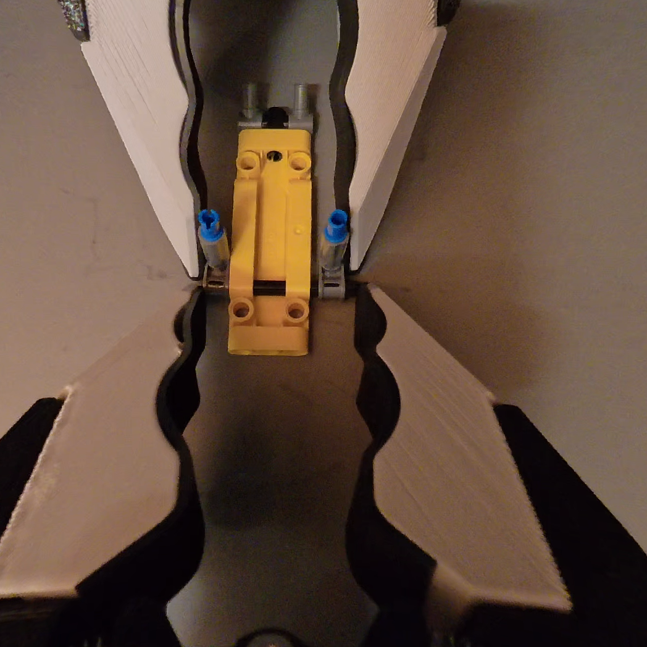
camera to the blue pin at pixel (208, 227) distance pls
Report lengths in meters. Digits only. 0.126
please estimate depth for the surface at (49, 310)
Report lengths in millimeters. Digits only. 147
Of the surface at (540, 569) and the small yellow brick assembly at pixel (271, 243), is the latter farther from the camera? Yes
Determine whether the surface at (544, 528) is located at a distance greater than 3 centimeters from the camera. Yes
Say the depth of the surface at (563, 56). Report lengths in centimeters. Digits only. 18.5
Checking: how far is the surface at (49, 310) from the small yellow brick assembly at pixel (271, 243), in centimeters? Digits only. 7.2
